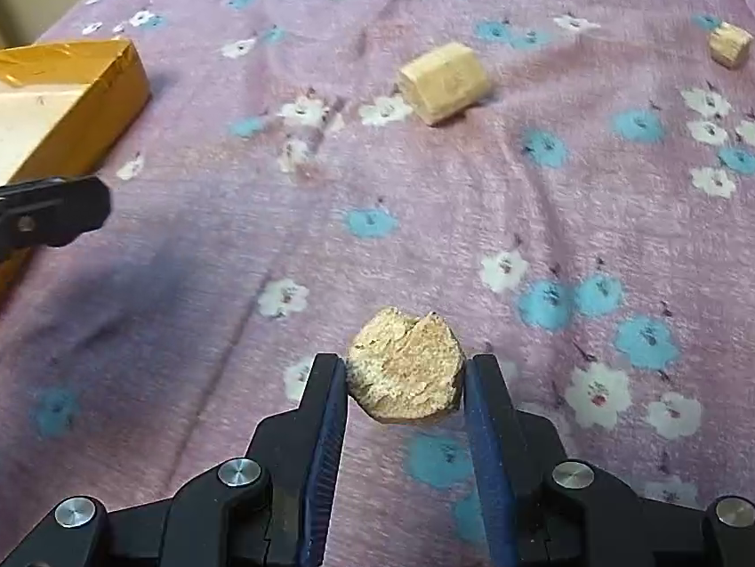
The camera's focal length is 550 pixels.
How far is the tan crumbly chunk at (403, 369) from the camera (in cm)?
12.9
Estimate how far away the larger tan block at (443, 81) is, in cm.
25.1
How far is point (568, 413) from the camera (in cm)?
15.8
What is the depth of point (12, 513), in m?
0.15
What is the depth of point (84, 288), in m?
0.23
